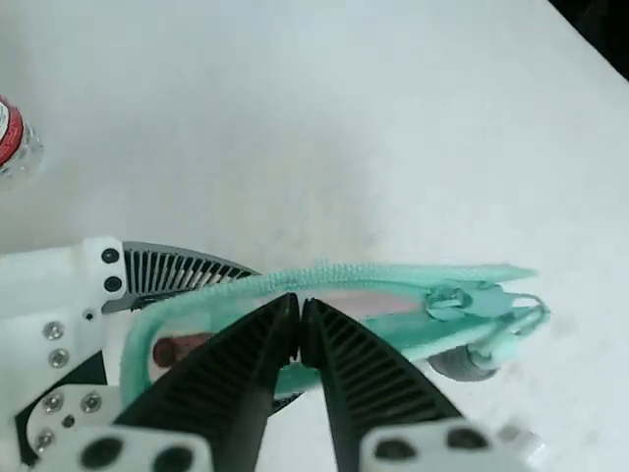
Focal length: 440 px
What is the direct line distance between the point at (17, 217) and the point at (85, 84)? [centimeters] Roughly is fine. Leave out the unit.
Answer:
11
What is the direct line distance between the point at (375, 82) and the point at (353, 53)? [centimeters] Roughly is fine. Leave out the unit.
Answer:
3
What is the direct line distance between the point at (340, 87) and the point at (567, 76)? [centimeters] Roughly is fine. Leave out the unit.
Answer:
19
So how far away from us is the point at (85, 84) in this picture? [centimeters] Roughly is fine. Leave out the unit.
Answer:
34
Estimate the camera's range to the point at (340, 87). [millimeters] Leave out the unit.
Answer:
353
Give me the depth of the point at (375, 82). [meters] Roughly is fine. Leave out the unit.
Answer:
0.36
